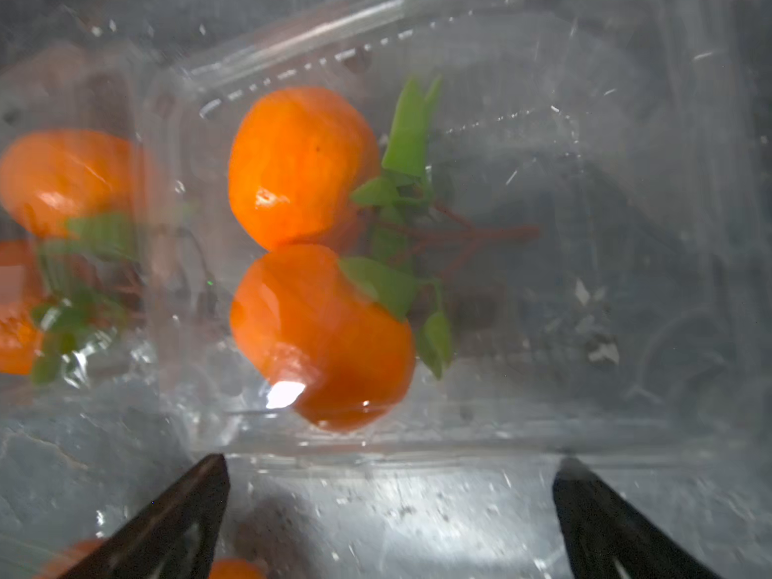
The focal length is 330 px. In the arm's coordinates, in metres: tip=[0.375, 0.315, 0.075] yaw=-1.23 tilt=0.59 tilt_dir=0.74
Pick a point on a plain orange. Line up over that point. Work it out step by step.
Plain orange: at (305, 153)
Spot straight below the gripper: (430, 411)
Offset right in the picture: about -0.039 m
Offset up in the picture: about 0.098 m
Picture right, in the arm's axes = (cos(yaw), sin(yaw)) = (cos(-1.23), sin(-1.23)) = (0.334, -0.942)
Picture up, in the arm's axes = (-sin(yaw), cos(yaw)) = (0.942, 0.334)
Move = offset right * picture right + offset up * picture up = -0.039 * (0.334, -0.942) + 0.098 * (0.942, 0.334) = (0.079, 0.069) m
New position = tip + move = (0.375, 0.315) + (0.079, 0.069) = (0.454, 0.384) m
Distance to move = sqrt(0.079^2 + 0.069^2) = 0.105 m
Lined up to begin with (within 0.02 m)? 0.105 >= 0.02, so no
